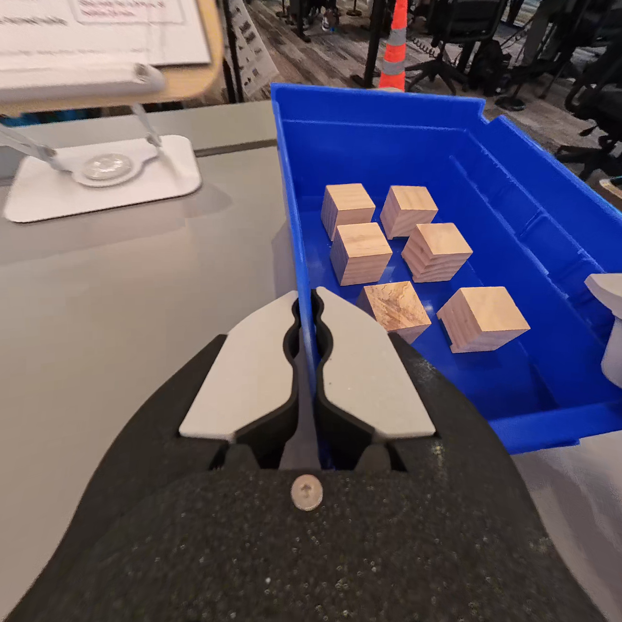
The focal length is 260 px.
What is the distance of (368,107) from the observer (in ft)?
0.805

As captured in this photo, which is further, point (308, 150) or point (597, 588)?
point (308, 150)

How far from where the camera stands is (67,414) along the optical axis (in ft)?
0.646

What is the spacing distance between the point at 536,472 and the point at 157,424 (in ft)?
0.821

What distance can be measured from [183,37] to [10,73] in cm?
13.7

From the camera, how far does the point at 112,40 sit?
0.723 feet

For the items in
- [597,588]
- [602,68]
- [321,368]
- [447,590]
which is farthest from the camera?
[602,68]

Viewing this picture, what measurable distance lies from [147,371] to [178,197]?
0.242 metres

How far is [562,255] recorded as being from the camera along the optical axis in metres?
0.194

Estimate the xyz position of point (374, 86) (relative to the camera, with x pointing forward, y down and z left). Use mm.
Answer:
(2397, -2060, -579)

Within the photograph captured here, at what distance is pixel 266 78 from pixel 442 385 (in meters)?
2.468

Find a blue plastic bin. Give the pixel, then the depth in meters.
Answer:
(370, 134), 0.264 meters

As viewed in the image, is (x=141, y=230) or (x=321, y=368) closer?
(x=321, y=368)

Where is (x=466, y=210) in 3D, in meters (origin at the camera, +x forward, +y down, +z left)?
(0.276, -0.107, -0.165)

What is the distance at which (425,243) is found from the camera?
22.8cm

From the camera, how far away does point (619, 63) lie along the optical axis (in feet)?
3.840

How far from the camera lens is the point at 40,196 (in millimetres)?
328

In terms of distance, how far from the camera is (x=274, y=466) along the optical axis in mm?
182
